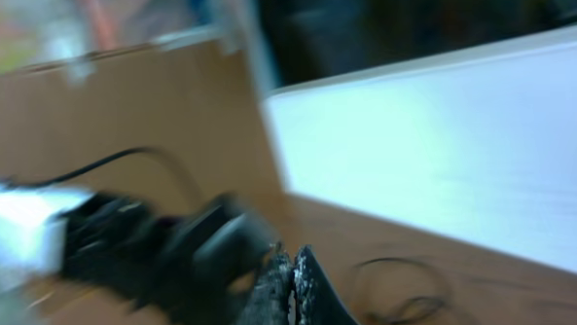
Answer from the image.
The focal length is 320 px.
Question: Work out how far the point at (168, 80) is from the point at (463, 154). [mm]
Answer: 797 mm

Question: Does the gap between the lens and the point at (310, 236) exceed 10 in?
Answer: yes

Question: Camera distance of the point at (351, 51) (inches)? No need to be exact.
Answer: 34 in

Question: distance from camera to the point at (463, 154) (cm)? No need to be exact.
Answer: 59 cm

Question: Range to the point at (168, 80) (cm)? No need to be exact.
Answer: 93 cm

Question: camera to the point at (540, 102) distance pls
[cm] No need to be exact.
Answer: 47 cm

